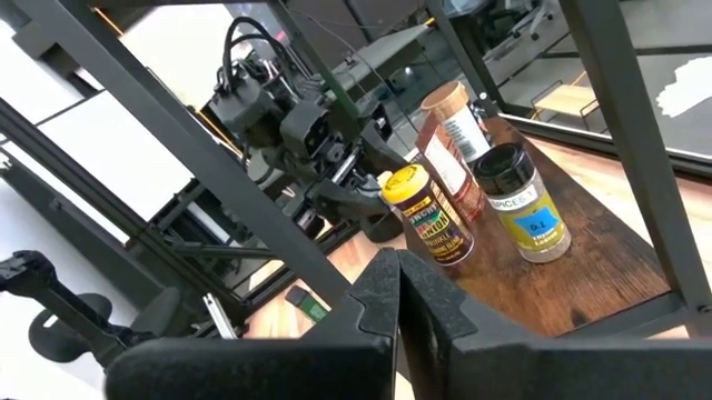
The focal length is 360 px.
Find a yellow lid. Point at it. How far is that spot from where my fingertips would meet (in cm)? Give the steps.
Where the fingertips would meet: pixel (398, 263), depth ≈ 10.9 cm
Yellow lid: pixel (408, 179), depth ≈ 35.0 cm
Forward = object depth − fingertip depth = 35.0 − 10.9 = 24.1 cm
Right of the fingertips ≈ 3.4 cm
Down from the fingertips ≈ -4.0 cm
Straight-line distance = √(forward² + right² + down²) = √(24.1² + 3.4² + (-4.0)²) = 24.7 cm
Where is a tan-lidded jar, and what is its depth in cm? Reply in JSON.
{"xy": [446, 101], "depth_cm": 45.5}
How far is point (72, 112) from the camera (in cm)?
255.6
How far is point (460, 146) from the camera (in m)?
0.479
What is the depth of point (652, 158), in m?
0.179
